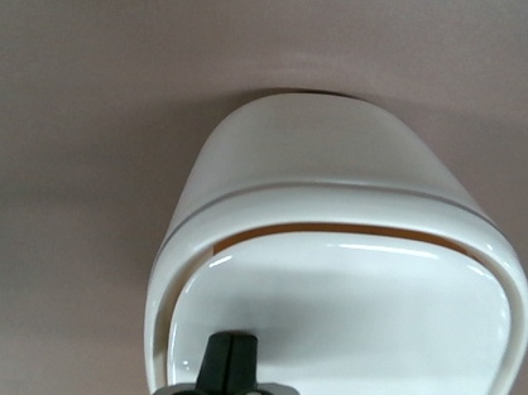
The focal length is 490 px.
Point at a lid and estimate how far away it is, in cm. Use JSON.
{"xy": [392, 324], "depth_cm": 15.1}
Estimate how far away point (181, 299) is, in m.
0.148
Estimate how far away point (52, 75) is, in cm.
26.1
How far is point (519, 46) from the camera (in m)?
0.249
